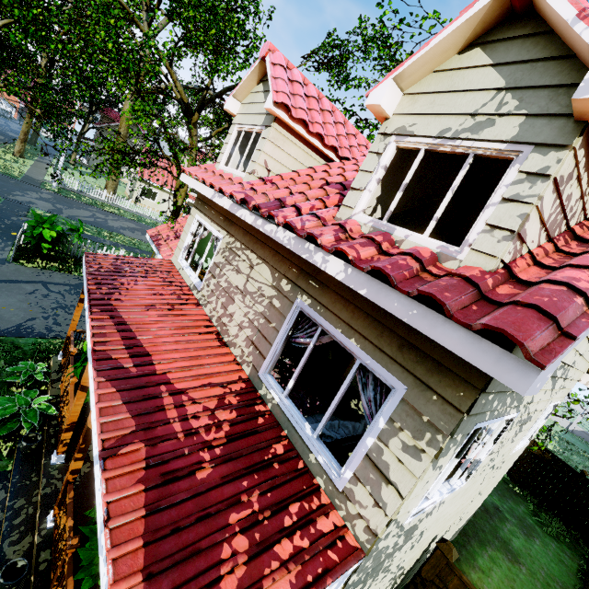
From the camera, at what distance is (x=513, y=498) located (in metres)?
13.3

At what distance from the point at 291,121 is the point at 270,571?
6804 millimetres

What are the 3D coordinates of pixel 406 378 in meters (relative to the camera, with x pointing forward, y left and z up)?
(2.95, -1.12, -0.84)

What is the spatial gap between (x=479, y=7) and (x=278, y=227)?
3.07 metres

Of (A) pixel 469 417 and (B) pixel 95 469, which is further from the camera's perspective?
(B) pixel 95 469

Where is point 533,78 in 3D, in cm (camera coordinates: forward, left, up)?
(266, -216, 195)

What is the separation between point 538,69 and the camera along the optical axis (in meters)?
2.65

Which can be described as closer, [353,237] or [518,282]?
[518,282]

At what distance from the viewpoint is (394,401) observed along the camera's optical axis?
2.97 m

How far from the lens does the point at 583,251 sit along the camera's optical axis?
9.29ft

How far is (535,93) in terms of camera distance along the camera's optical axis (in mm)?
2637

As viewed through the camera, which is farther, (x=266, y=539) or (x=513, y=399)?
(x=513, y=399)

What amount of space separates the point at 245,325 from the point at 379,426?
113 inches

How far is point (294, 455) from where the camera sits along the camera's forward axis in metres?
3.66

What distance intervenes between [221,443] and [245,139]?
7.20 metres

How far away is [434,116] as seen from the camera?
332 centimetres

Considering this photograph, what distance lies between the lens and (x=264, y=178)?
6.12 meters

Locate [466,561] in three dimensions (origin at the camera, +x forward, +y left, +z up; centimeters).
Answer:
(862, -503, -783)

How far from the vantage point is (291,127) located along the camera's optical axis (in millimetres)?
6145

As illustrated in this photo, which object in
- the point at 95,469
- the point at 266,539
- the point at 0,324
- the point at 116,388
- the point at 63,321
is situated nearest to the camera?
the point at 266,539

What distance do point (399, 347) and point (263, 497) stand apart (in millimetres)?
2123

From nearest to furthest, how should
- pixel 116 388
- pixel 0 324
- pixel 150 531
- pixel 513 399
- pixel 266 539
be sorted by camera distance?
pixel 150 531
pixel 266 539
pixel 513 399
pixel 116 388
pixel 0 324

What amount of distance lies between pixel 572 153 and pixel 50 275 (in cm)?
1608
